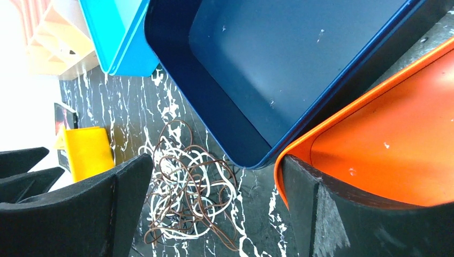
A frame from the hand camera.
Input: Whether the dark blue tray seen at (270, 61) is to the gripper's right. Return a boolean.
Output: true
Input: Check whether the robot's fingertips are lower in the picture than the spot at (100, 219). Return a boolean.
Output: False.
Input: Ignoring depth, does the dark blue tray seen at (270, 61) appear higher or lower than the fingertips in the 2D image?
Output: In the 2D image, the dark blue tray seen at (270, 61) appears higher than the fingertips.
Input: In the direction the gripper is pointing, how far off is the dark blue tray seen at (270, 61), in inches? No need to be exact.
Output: Around 4 in to go.
